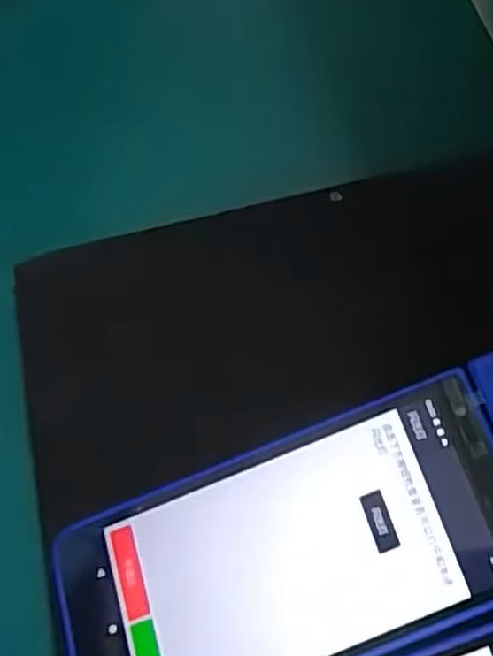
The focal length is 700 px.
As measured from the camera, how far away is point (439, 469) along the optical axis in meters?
0.23

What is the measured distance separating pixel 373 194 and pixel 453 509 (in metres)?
0.17

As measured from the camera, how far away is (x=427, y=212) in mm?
340

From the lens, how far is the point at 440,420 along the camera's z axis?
0.24 metres

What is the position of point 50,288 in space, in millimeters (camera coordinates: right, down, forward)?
(-85, -18, 347)

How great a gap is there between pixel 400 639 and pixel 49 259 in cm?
22.4

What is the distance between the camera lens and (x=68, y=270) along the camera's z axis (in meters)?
0.34

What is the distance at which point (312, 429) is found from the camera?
0.829 feet

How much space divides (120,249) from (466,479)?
19.3 cm

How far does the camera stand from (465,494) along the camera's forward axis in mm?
229

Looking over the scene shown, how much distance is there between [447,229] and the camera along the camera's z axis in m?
0.35

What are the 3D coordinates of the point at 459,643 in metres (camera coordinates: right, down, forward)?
(0.069, 0.101, 0.213)

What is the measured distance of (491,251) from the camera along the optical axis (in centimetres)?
35.1

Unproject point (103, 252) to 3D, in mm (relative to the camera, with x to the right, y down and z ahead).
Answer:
(-61, -35, 342)

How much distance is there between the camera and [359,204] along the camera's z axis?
0.34 m
